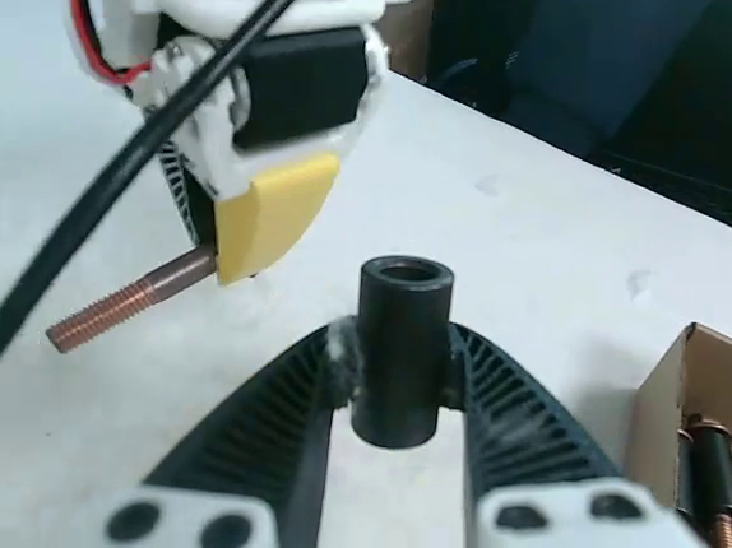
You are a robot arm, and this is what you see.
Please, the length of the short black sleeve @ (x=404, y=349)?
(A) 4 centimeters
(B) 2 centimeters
A
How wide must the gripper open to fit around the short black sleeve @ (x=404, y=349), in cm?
2 centimeters
